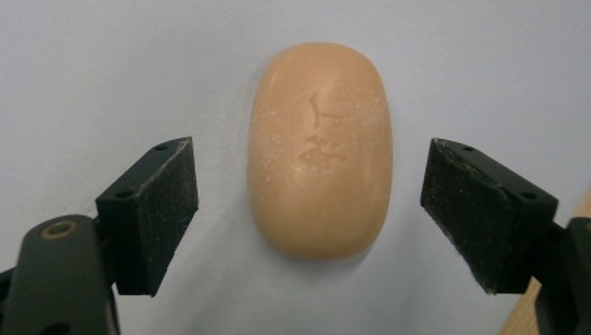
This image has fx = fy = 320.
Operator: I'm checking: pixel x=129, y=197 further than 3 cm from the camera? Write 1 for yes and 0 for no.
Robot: 1
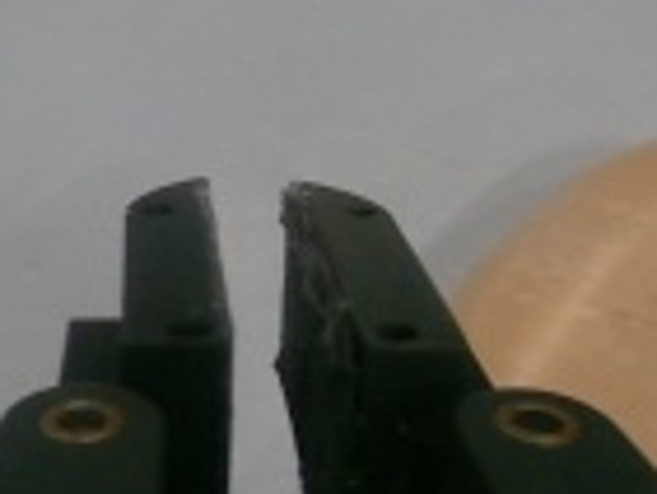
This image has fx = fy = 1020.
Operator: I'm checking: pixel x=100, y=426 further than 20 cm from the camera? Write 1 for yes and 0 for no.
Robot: 0
